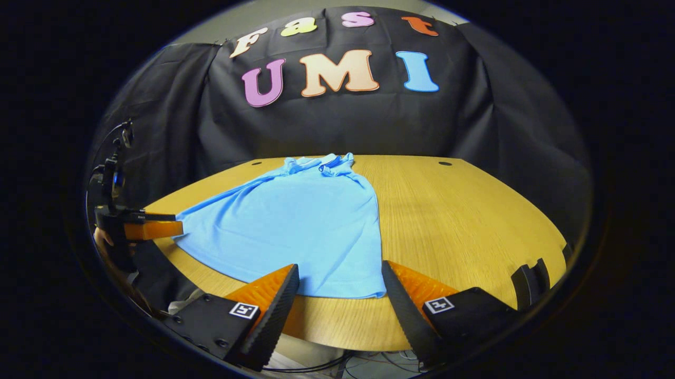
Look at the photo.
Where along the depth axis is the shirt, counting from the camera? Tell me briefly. The camera is 250 millimeters from the shirt.
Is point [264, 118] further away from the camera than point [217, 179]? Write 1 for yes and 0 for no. 1
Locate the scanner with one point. No scanner in view, so I can't say.
